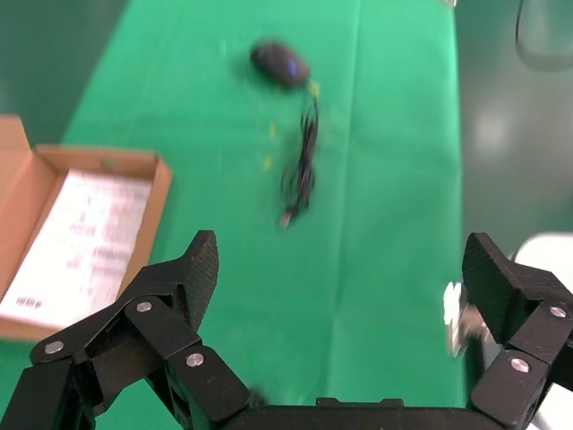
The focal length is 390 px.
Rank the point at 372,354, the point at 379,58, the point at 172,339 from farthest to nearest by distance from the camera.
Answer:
the point at 379,58 > the point at 372,354 > the point at 172,339

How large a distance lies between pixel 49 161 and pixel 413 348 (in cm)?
50.9

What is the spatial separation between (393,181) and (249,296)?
232 millimetres

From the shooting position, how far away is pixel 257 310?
446mm

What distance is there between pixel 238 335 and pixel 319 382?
0.102m

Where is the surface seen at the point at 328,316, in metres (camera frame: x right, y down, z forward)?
(0.047, 0.114, 0.434)

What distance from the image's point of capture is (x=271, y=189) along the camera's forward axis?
51.3 centimetres

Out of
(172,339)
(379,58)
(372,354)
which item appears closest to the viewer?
(172,339)

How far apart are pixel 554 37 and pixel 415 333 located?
0.544 meters

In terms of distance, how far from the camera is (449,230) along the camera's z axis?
462 mm

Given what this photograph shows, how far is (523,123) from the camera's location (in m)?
0.532

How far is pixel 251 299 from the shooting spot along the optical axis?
452 mm

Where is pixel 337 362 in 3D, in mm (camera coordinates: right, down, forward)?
(55, 158, 411)

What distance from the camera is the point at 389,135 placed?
1.747ft

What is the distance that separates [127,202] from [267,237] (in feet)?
0.613

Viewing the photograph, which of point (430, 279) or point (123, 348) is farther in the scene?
point (430, 279)

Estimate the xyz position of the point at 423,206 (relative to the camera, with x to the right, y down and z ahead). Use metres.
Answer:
(0.174, -0.011, 0.480)

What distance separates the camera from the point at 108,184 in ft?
1.738

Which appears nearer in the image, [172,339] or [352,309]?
[172,339]

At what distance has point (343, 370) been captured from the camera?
407 mm

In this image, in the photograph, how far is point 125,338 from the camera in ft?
0.344

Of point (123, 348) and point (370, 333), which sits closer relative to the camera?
point (123, 348)

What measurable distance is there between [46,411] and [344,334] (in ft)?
1.227
